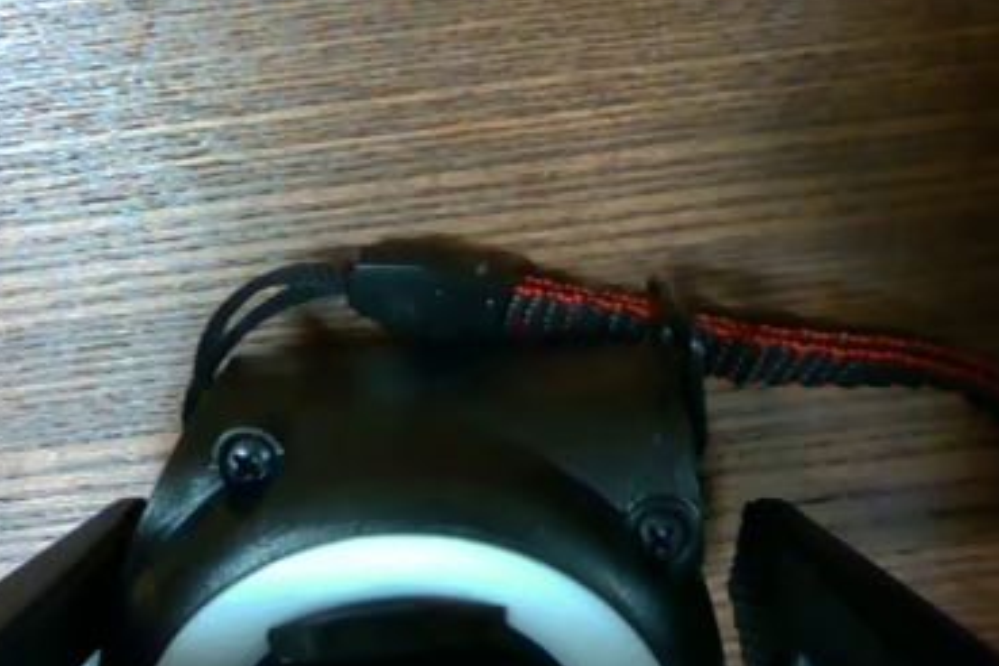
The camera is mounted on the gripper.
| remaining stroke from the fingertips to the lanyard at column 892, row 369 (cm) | 0.9 |
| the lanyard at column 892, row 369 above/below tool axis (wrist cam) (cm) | 1.6 up |
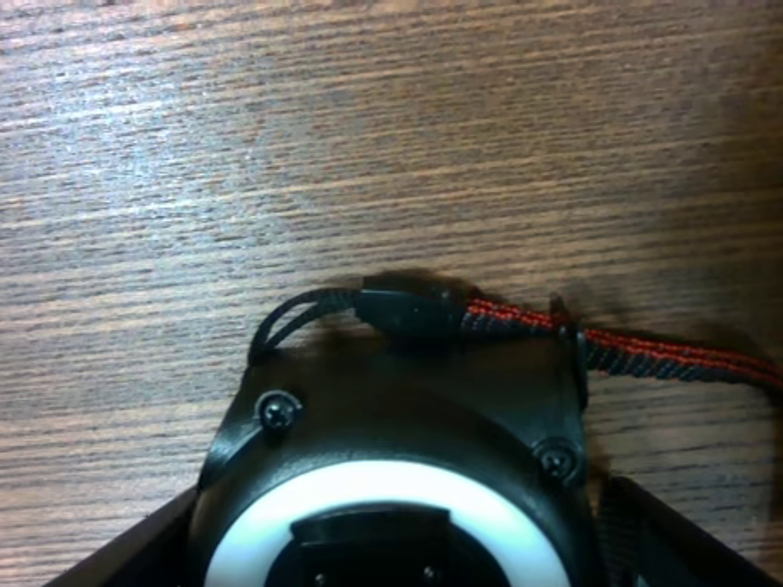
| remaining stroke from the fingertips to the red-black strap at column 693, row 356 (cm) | 0.6 |
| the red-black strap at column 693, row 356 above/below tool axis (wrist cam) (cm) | 2.6 up |
